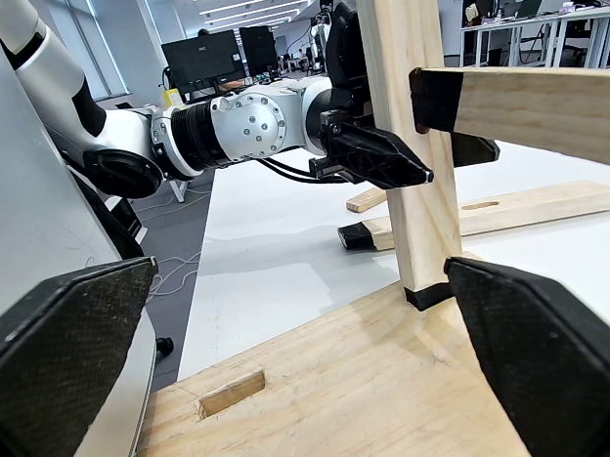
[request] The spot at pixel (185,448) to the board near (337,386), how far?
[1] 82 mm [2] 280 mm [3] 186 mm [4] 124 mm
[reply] 1
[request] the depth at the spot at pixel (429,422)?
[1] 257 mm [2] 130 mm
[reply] 2
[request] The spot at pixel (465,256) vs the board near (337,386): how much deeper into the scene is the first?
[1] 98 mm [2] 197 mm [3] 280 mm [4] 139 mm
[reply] 1
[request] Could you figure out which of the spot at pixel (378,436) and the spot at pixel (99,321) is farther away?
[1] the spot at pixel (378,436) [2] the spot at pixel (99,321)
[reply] 1
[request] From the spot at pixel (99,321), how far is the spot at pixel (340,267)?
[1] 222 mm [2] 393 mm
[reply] 1
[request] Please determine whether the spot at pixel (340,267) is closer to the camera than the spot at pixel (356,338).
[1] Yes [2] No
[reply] 2
